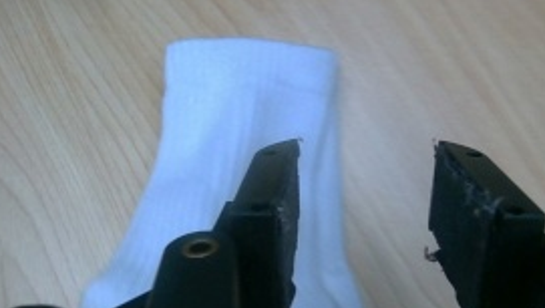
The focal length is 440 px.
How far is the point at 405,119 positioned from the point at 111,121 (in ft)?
0.414

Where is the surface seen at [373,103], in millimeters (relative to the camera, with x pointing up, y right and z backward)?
(23, 46, -194)

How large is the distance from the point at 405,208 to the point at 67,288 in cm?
13.1

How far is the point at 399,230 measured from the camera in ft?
0.562

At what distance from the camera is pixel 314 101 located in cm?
18.9

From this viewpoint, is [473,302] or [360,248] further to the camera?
[360,248]

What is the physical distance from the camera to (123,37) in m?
0.209

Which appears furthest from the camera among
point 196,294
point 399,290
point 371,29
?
point 371,29

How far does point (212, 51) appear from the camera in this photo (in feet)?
0.658

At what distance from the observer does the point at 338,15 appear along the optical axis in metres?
0.214

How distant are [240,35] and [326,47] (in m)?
0.041

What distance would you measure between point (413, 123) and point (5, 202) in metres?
0.168

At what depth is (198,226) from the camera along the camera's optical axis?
0.558ft

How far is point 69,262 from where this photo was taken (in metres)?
0.169

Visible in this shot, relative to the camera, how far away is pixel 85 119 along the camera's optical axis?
7.56 inches

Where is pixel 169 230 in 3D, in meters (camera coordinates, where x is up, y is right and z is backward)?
(-0.029, -0.038, -0.170)

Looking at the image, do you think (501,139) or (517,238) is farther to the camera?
(501,139)

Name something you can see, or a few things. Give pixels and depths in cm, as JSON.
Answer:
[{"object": "white sock", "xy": [244, 119], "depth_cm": 18.7}]
